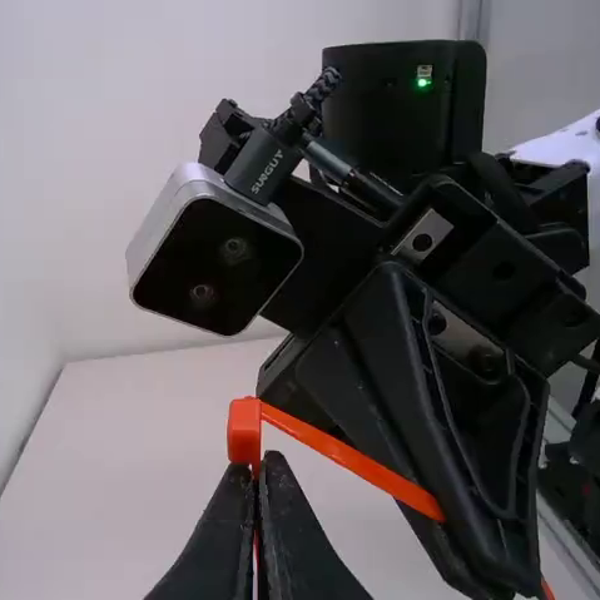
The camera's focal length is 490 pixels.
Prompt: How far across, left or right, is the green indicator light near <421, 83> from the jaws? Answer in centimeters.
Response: right: 6.9

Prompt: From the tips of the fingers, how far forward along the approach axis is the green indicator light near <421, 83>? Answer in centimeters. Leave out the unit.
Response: 15.2

